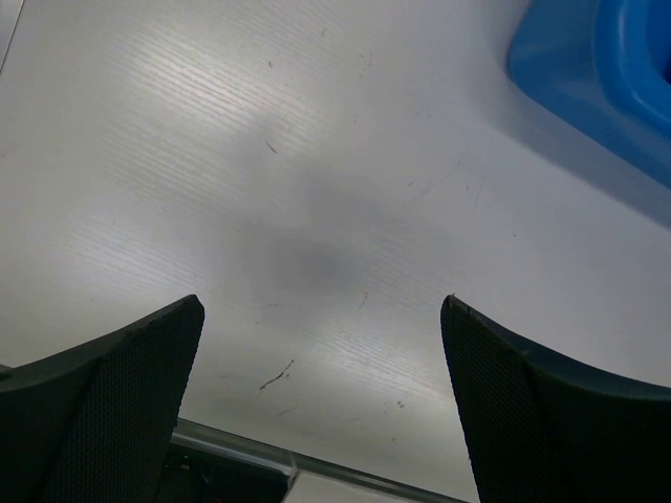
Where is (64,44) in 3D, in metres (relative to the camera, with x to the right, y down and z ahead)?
(-0.178, -0.138, 0.267)

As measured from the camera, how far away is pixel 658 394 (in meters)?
0.064

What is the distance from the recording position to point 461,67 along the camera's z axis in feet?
1.036

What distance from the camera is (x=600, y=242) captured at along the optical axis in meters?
0.383

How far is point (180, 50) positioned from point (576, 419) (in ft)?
1.009

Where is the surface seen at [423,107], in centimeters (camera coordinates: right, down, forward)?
(6.8, -11.5, 31.9)

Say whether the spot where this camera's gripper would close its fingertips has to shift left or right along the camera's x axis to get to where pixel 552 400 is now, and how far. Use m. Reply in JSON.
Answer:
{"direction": "right", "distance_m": 0.044}

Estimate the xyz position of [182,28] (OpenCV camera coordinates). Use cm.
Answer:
(-10.3, -15.3, 27.6)

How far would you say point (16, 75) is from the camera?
26.7 centimetres

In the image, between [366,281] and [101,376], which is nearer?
[101,376]

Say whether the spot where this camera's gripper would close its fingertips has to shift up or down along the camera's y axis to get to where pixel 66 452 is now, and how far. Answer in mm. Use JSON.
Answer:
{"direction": "down", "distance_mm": 20}

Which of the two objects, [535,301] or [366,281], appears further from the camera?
[535,301]

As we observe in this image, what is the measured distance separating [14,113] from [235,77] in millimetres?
148

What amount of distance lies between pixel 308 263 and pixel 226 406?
0.487ft

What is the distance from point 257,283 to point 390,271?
11.2 cm

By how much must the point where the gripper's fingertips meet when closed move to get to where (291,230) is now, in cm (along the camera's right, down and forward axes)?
(-2.9, -3.7, 17.8)

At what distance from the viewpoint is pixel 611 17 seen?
0.182m

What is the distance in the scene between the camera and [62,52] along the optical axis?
268mm

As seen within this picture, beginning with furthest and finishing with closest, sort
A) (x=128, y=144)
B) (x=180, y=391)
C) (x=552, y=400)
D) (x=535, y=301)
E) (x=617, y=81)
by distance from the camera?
(x=535, y=301), (x=128, y=144), (x=617, y=81), (x=180, y=391), (x=552, y=400)

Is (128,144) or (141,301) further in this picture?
(141,301)

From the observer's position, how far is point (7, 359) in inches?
12.49

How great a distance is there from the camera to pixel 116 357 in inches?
3.61

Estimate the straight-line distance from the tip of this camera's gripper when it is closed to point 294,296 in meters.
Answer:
0.197

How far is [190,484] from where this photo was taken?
1.116 feet

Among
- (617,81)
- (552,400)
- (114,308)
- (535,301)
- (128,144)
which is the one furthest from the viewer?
(535,301)

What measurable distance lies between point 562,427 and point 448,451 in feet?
1.316

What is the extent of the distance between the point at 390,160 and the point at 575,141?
16.5cm
